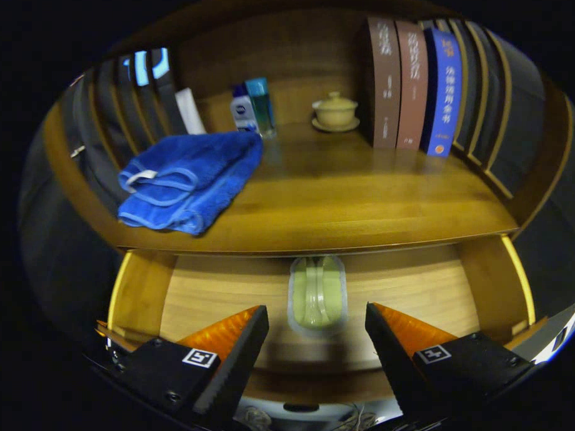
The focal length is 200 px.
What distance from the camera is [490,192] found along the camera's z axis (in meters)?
0.17

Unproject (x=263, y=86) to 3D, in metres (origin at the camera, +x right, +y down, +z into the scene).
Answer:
(-0.050, -0.248, 0.278)

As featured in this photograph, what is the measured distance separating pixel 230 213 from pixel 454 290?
316 mm

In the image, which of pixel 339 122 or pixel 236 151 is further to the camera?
pixel 339 122

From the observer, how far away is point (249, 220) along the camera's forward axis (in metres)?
0.21

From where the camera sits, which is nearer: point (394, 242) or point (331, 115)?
point (394, 242)

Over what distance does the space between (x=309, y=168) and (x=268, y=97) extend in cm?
18.6

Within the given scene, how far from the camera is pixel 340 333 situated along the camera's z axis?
202mm

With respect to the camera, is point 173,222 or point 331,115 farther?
point 331,115

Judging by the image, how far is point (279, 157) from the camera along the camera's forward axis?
299 mm

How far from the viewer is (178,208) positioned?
0.20 meters

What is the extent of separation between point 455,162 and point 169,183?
39.7 cm

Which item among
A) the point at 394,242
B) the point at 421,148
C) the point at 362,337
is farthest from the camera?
the point at 421,148

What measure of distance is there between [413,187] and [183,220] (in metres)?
0.26

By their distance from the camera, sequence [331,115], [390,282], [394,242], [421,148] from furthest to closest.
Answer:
1. [331,115]
2. [421,148]
3. [390,282]
4. [394,242]

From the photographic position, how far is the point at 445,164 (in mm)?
224

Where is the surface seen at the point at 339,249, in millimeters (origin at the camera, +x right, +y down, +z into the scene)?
(43, 33, 165)

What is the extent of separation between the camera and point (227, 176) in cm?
23.6

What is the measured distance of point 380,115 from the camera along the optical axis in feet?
0.76

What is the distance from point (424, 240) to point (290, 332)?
19.5 cm

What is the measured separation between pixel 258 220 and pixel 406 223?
0.15m

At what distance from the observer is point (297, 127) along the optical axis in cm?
38.7

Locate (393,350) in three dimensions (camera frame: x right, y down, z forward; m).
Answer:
(0.050, 0.078, 0.071)
